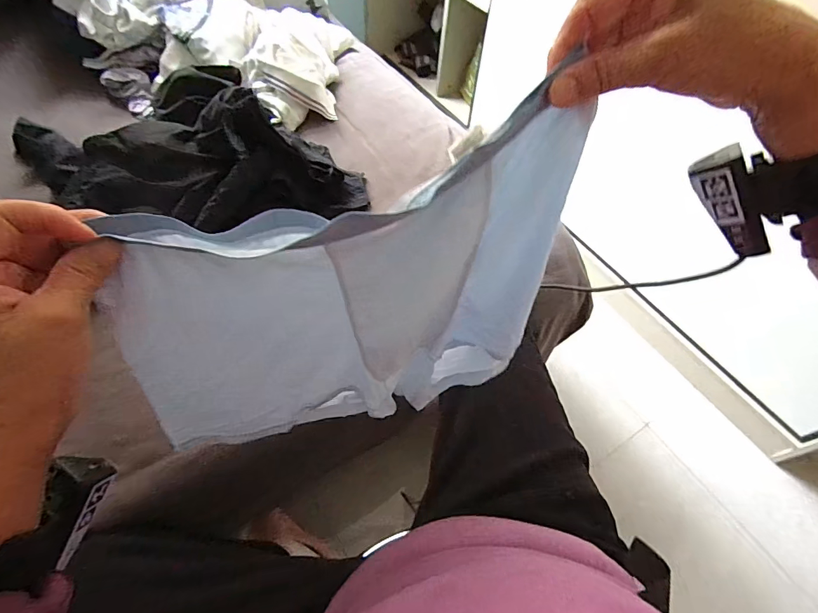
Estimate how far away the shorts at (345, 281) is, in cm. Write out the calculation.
Opposite edges: (95, 304), (583, 154)
Physical size ≈ 40.2 cm
Size in the image = √((583 − 95)² + (304 − 154)²) = 511 px
Focal length ≈ 420 px
Depth = focal length × physical size ÷ size in the image = 420 × 40.2 ÷ 511 = 33.0 cm
